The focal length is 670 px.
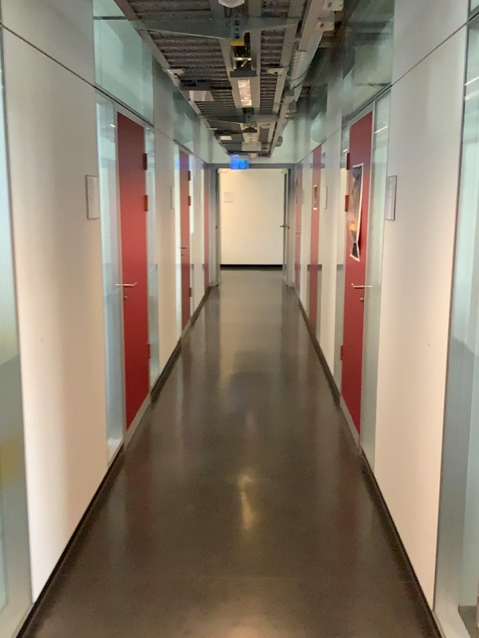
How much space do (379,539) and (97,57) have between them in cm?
275

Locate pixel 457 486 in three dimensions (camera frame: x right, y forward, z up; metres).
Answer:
(0.78, 2.41, -0.60)

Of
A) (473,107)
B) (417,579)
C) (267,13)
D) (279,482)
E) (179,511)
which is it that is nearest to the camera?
(473,107)

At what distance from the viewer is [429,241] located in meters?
2.48

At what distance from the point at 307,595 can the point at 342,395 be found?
7.67 ft

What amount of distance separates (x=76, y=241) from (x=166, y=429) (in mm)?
1934

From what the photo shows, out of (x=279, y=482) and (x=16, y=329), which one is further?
(x=279, y=482)

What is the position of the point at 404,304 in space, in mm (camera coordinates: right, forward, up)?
(719, 2907, 63)

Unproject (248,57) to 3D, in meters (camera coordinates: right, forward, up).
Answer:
(0.04, 3.16, 1.24)

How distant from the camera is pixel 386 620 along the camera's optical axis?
257 cm

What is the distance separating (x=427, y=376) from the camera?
249 centimetres

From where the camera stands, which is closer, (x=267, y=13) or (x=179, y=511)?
(x=267, y=13)

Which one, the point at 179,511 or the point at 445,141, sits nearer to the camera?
the point at 445,141

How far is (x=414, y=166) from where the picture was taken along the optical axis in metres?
2.80

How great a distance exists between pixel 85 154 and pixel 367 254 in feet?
5.50

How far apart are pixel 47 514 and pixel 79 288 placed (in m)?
1.06

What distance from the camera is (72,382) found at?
3.14 metres

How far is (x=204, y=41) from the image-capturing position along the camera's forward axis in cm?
299

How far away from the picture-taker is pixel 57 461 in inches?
110

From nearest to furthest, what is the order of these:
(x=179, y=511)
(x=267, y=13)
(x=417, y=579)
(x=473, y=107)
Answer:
(x=473, y=107)
(x=267, y=13)
(x=417, y=579)
(x=179, y=511)

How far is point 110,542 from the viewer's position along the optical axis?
312cm

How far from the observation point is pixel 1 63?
217 centimetres

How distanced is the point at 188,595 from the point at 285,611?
402mm
